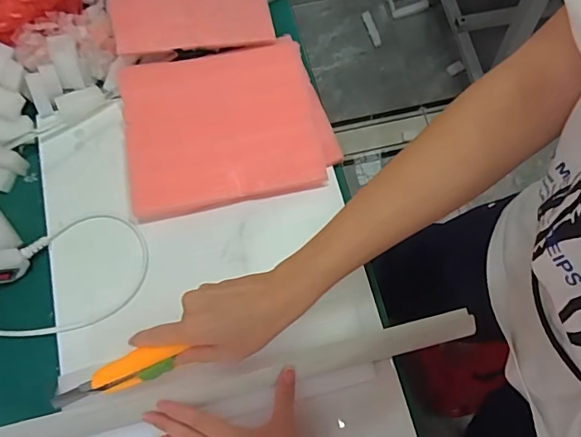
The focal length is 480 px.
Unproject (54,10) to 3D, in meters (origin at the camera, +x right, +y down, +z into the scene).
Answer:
(-0.254, -0.225, 0.575)

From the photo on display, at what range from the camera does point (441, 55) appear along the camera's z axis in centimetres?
147.3

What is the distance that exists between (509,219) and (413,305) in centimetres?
25.1

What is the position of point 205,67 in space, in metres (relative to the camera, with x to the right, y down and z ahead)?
(-0.090, -0.164, 0.557)

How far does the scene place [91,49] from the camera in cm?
56.8

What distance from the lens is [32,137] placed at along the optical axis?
54.4 cm

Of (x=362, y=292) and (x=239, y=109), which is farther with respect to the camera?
(x=239, y=109)

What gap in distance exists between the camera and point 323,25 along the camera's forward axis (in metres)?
1.522

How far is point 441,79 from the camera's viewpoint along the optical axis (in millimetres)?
1436

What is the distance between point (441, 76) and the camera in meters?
1.439

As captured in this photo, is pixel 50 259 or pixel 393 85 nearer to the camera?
pixel 50 259

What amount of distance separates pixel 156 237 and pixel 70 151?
0.141 meters

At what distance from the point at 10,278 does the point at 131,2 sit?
0.318m

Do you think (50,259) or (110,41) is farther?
(110,41)

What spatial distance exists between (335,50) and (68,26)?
107.0cm

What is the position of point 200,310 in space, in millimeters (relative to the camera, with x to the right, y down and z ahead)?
(-65, 68, 361)

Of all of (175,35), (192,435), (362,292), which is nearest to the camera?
(192,435)

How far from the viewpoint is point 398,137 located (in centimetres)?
137.6

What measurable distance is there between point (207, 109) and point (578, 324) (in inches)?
15.90

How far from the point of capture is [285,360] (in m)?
0.421

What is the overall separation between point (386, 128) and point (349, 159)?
0.148 metres

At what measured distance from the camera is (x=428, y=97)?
4.659 ft

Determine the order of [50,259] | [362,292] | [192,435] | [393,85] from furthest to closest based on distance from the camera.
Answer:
[393,85], [50,259], [362,292], [192,435]
